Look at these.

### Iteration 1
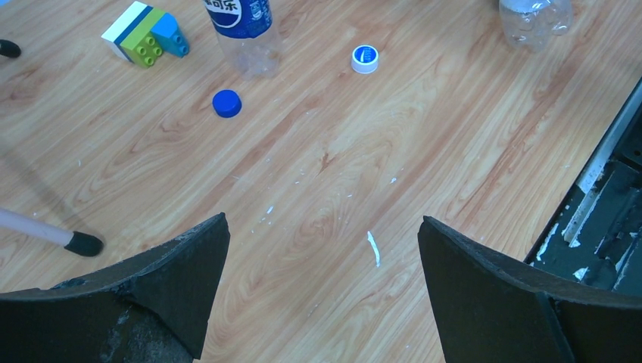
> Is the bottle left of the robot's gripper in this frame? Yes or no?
yes

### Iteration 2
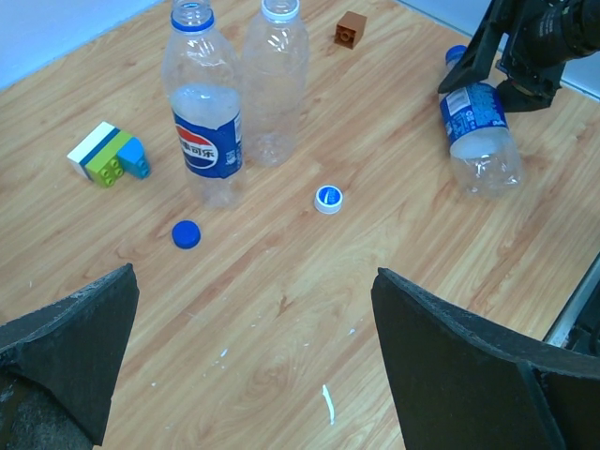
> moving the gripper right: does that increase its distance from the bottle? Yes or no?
yes
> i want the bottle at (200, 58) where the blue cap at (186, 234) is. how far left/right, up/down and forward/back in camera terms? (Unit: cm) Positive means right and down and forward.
-3.5, +13.2, +13.8
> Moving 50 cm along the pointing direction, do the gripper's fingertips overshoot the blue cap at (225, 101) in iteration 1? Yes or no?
yes
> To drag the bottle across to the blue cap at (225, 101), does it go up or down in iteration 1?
down
